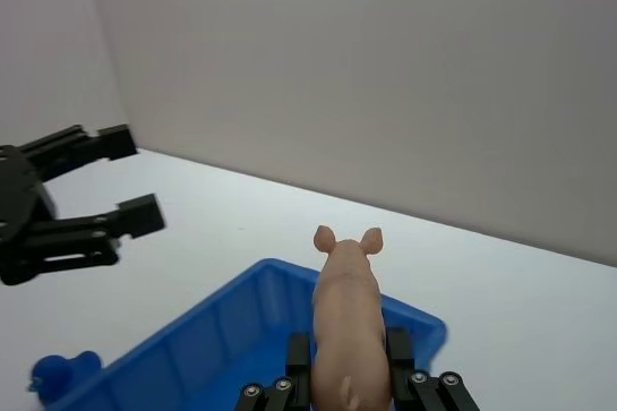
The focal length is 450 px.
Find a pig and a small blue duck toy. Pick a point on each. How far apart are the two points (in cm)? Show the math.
Pig: at (351, 371), depth ≈ 14.7 cm
Small blue duck toy: at (57, 375), depth ≈ 34.5 cm
Difference in the image plane ≈ 23.2 cm
Depth difference = 34.5 - 14.7 = 19.8 cm
Total distance = √(difference in the image plane² + depth difference²) = √(23.2² + 19.8²) = 30.5 cm
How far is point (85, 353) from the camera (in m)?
0.377
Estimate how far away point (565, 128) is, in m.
0.434
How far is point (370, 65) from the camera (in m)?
0.521
